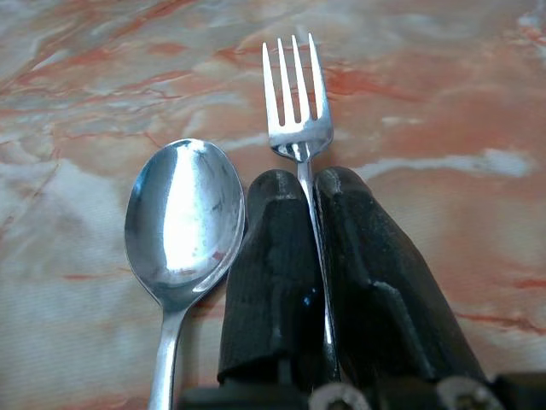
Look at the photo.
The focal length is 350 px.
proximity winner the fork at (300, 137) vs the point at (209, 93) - The fork at (300, 137)
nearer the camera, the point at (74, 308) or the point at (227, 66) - The point at (74, 308)
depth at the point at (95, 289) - 114 millimeters
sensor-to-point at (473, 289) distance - 102 millimeters
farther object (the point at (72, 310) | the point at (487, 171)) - The point at (487, 171)
